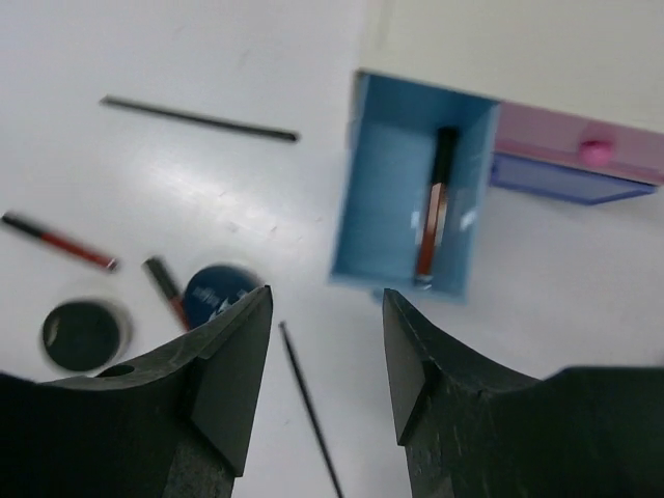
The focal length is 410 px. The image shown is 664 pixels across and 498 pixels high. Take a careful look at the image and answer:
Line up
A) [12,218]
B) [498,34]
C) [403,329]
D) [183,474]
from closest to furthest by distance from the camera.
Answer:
1. [183,474]
2. [403,329]
3. [498,34]
4. [12,218]

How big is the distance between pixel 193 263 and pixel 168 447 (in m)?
0.31

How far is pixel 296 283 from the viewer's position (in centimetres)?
35.8

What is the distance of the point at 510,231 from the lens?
1.199ft

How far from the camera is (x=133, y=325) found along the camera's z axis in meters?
0.35

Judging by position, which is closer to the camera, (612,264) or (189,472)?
(189,472)

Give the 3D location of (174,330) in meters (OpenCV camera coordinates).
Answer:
(-0.145, 0.074, 0.353)

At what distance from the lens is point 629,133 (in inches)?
8.40

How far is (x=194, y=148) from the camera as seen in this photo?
35.9 centimetres

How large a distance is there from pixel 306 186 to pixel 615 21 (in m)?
0.24

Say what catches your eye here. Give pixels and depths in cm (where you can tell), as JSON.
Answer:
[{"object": "pink drawer", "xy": [559, 139], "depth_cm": 23.6}, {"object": "open blue drawer", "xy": [416, 186], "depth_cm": 27.6}, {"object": "red-brown pencil", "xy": [431, 213]}]

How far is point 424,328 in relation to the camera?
10.3 cm

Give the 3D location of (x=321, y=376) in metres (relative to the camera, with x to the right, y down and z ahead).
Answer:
(-0.018, 0.114, 0.356)

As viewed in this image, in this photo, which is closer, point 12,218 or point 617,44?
point 617,44

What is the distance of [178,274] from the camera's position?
35.5 centimetres

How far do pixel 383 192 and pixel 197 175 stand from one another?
17.8 centimetres

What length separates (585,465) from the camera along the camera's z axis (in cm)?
3.2

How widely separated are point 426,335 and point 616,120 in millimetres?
182
